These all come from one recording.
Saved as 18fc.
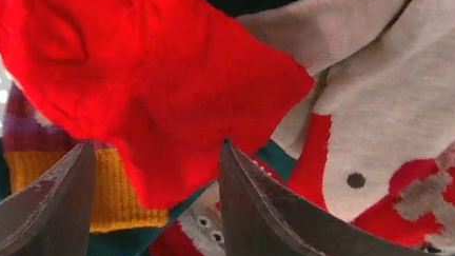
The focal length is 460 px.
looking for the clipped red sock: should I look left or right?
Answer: Left
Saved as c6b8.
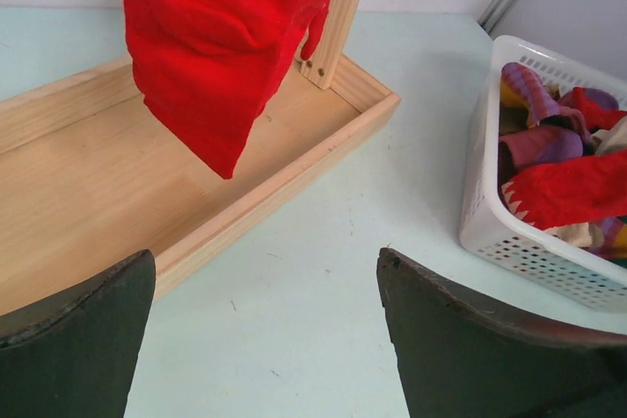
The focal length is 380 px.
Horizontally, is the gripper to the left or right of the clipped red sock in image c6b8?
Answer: Left
